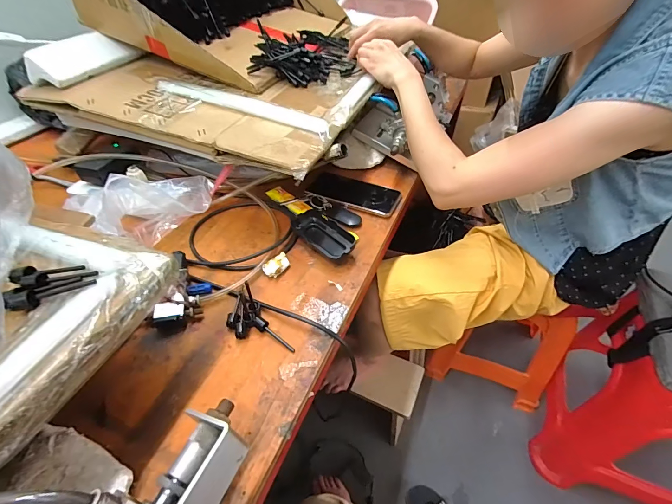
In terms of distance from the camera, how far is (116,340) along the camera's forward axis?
281 mm

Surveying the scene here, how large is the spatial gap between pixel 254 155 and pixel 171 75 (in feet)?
1.032

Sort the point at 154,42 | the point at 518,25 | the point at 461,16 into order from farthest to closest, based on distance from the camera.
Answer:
the point at 461,16, the point at 154,42, the point at 518,25

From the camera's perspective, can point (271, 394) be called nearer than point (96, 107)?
Yes

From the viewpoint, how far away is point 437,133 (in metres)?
0.537

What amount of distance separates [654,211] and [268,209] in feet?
2.006

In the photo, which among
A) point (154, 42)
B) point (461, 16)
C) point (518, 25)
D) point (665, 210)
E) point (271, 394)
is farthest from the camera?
point (461, 16)

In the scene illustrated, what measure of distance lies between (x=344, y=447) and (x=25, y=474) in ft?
2.726

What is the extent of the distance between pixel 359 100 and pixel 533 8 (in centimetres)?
26.8

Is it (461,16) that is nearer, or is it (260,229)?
(260,229)

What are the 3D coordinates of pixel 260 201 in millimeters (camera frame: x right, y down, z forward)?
(-130, -86, 583)

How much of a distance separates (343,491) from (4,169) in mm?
934

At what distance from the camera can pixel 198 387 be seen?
37.8cm

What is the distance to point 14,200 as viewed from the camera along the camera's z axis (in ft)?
1.022

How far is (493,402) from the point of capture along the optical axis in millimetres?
1020

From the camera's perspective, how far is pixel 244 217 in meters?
0.587

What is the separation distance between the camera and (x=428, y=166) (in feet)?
1.715

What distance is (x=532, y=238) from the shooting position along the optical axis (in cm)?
61.5

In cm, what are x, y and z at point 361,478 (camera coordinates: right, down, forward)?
(6.9, 60.9, 91.8)

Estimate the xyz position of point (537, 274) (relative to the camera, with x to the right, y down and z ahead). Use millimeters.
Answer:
(365, 42, 618)

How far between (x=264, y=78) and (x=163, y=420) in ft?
1.857

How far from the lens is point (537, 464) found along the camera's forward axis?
3.031 feet

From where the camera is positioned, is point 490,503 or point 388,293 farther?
point 490,503
